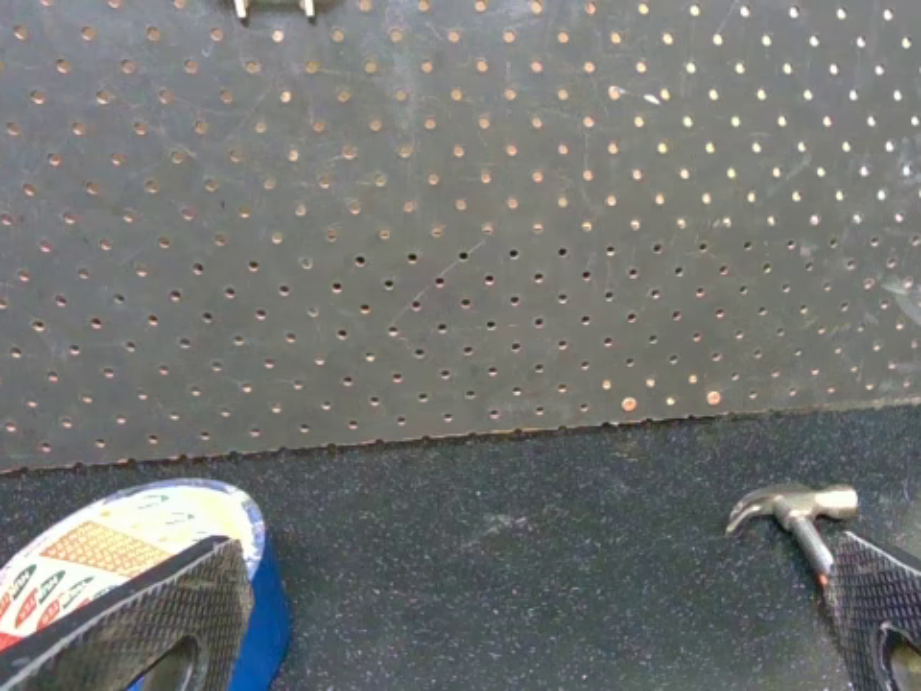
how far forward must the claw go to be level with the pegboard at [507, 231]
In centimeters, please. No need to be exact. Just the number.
23
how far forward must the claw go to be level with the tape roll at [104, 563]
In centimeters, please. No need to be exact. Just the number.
9
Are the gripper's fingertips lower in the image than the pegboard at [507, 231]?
yes
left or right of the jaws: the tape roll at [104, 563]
left
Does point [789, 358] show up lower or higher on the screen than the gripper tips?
higher
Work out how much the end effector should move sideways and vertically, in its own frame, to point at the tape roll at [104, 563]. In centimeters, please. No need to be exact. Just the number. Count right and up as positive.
-16, -10
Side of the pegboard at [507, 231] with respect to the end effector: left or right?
left
